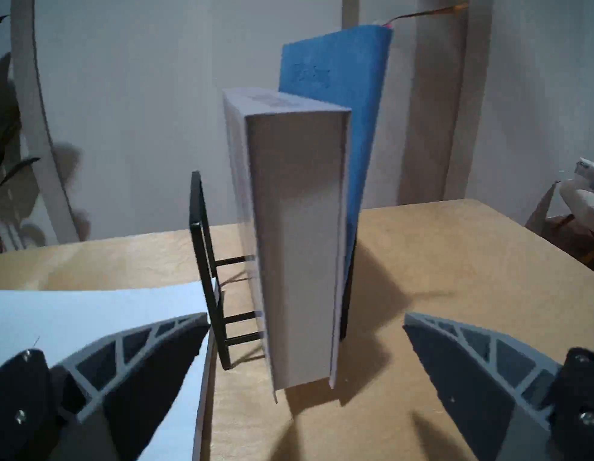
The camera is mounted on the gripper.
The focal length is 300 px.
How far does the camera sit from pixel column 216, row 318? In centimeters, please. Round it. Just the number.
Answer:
21
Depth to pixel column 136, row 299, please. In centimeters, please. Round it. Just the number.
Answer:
30
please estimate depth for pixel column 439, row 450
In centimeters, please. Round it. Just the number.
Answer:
17
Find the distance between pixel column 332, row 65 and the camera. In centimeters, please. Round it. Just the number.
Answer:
17
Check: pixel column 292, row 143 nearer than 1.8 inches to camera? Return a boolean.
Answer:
false
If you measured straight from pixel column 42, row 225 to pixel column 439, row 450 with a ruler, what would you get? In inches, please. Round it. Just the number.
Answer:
61
